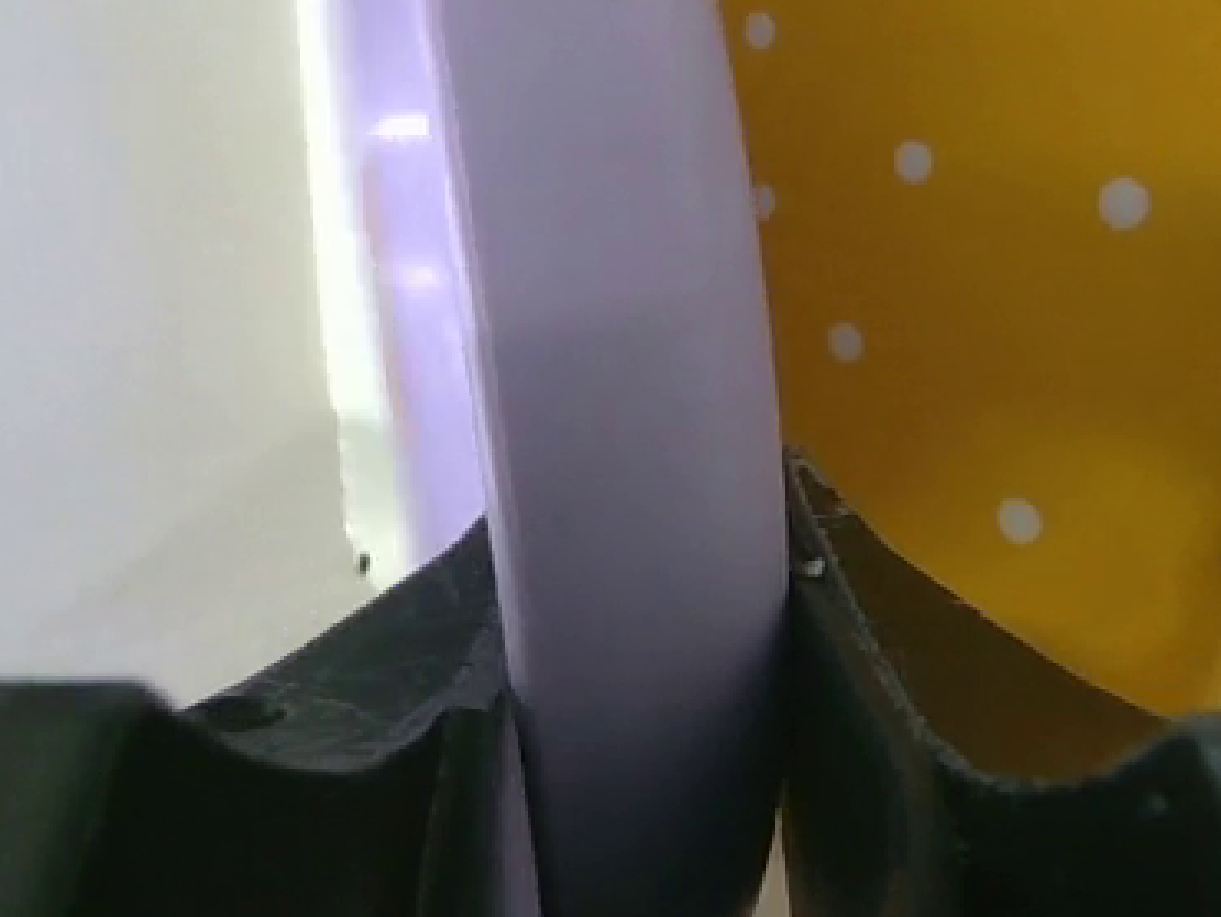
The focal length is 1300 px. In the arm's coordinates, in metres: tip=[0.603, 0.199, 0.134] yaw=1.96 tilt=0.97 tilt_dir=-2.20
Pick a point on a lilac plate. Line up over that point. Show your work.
Lilac plate: pixel (559, 229)
Spot straight below the gripper: (946, 393)
Error right in the image: about 0.036 m (as if seen from straight overhead; perspective puts the point's pixel left of the landing spot)
Error up in the image: about 0.031 m
Image right, in the arm's axes = (cos(yaw), sin(yaw)) = (cos(1.96), sin(1.96)) = (-0.379, 0.925)
Image up, in the arm's axes = (-sin(yaw), cos(yaw)) = (-0.925, -0.379)
Move = error right * image right + error up * image up = 0.036 * (-0.379, 0.925) + 0.031 * (-0.925, -0.379) = (-0.042, 0.022) m
New position = tip + move = (0.603, 0.199) + (-0.042, 0.022) = (0.561, 0.221) m
Distance to move = sqrt((-0.042)^2 + 0.022^2) = 0.047 m
Lined up to begin with (within 0.02 m)? 0.047 >= 0.02, so no
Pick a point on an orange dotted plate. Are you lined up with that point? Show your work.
Orange dotted plate: pixel (1021, 163)
Spot straight below the gripper: (946, 393)
Error right in the image: about 0.013 m
Error up in the image: about 0.036 m
Image right, in the arm's axes = (cos(yaw), sin(yaw)) = (cos(1.96), sin(1.96)) = (-0.379, 0.925)
Image up, in the arm's axes = (-sin(yaw), cos(yaw)) = (-0.925, -0.379)
Move = error right * image right + error up * image up = 0.013 * (-0.379, 0.925) + 0.036 * (-0.925, -0.379) = (-0.038, -0.002) m
New position = tip + move = (0.603, 0.199) + (-0.038, -0.002) = (0.565, 0.197) m
Distance to move = sqrt((-0.038)^2 + (-0.002)^2) = 0.038 m
Lined up (within 0.02 m)? 0.038 >= 0.02, so no
